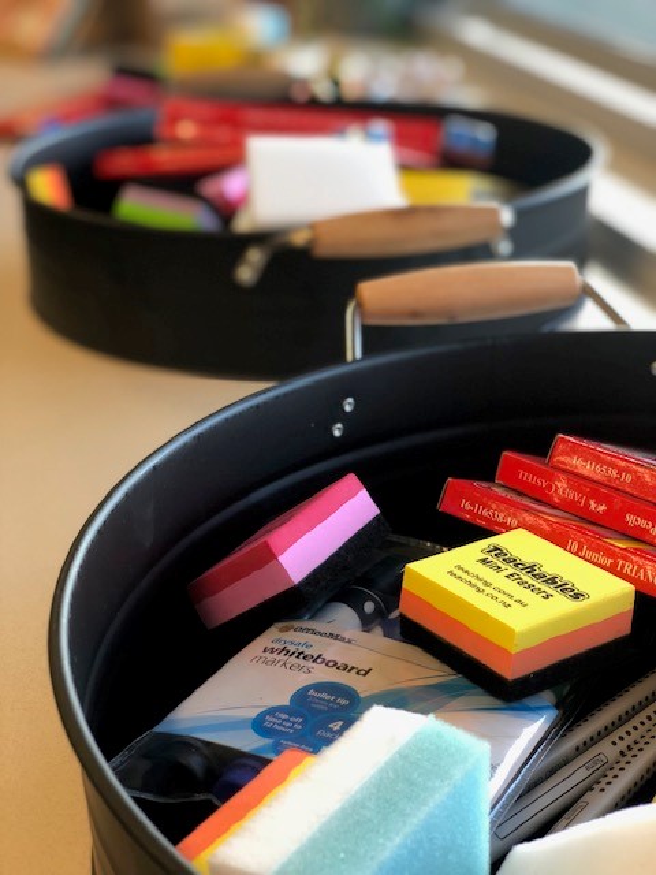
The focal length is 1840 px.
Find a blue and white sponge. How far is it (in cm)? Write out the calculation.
Pixel: (373, 807)
Edges: (215, 851), (488, 774)
Size in the image = sqrt((488 - 215)**2 + (851 - 774)**2) = 284 px
True size ~ 7.3 cm
Distance from the camera = focal length * true size / size in the image = 1840 * 7.3 / 284 = 47.3 cm
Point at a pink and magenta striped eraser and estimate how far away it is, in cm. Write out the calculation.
Pixel: (294, 559)
Edges: (201, 618), (377, 507)
Size in the image = sqrt((377 - 201)**2 + (618 - 507)**2) = 208 px
True size ~ 7.1 cm
Distance from the camera = focal length * true size / size in the image = 1840 * 7.1 / 208 = 62.8 cm
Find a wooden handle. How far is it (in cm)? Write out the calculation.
Pixel: (468, 291)
Edges: (358, 305), (582, 280)
Size in the image = sqrt((582 - 358)**2 + (305 - 280)**2) = 225 px
True size ~ 9.0 cm
Distance from the camera = focal length * true size / size in the image = 1840 * 9.0 / 225 = 73.6 cm
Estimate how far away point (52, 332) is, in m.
0.953
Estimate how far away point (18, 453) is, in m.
0.823
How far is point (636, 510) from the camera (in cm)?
62.8
